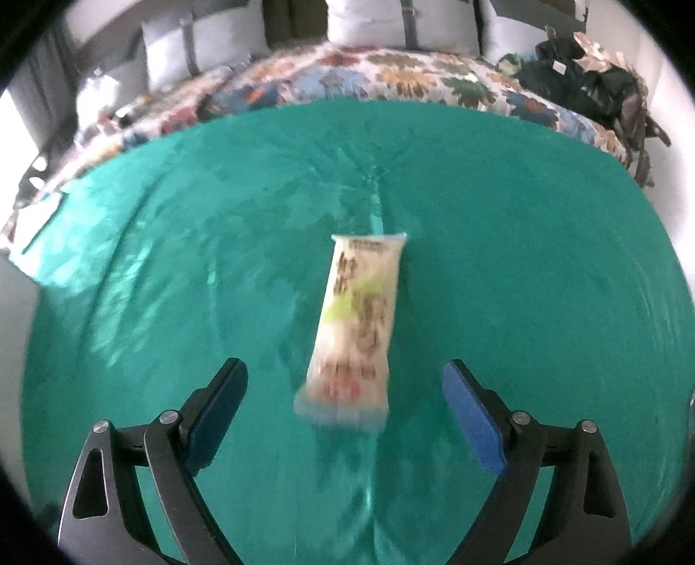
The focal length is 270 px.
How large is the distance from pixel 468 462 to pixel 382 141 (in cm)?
23.4

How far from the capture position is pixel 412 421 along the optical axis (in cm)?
11.0

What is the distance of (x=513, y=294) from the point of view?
0.13 meters

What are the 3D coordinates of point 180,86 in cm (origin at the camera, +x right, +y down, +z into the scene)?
(-57.9, -72.6, 61.1)

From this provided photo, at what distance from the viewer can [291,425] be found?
11.2 cm

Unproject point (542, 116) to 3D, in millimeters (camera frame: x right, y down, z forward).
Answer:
(483, -420, 406)

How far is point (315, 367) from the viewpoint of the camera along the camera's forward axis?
115 mm

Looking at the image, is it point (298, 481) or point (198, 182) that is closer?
point (298, 481)

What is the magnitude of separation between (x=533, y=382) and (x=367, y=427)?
91mm

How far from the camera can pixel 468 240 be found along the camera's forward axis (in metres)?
0.15

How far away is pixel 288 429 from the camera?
11.1 cm

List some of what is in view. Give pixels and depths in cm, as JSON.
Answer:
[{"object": "floral quilt", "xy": [391, 83], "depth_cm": 43.1}, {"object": "long cream snack packet", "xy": [356, 330], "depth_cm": 11.7}]

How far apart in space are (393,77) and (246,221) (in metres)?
0.53

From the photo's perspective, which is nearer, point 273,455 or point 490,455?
point 490,455

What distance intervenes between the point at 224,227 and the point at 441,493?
0.20 metres

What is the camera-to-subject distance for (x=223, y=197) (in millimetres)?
184

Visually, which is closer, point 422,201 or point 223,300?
point 223,300

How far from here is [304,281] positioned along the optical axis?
14.5cm
